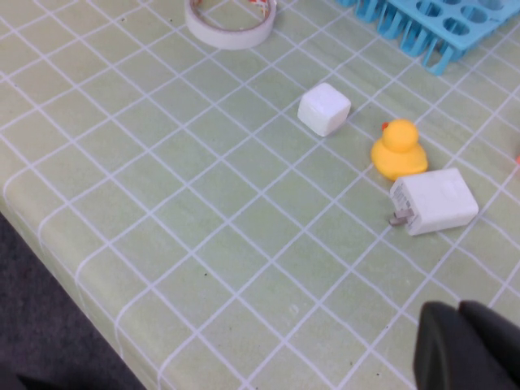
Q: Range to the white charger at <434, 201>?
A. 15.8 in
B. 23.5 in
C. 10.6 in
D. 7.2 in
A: A. 15.8 in
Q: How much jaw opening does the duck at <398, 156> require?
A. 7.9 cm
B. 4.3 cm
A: B. 4.3 cm
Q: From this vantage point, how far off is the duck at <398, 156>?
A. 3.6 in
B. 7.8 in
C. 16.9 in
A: C. 16.9 in
